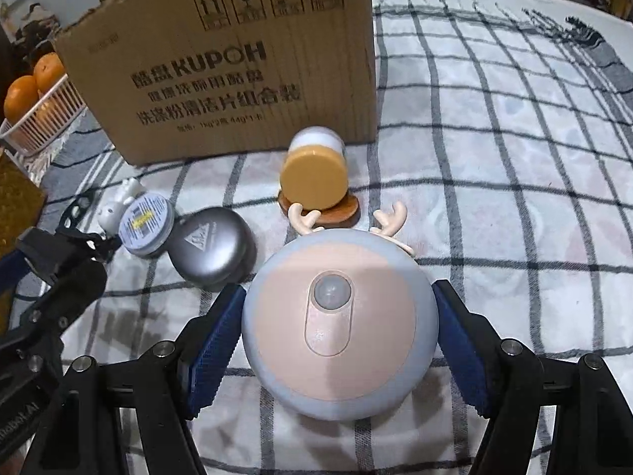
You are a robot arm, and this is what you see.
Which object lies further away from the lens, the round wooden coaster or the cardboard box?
round wooden coaster
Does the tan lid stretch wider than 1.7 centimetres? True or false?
true
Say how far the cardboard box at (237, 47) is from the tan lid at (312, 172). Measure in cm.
8.5
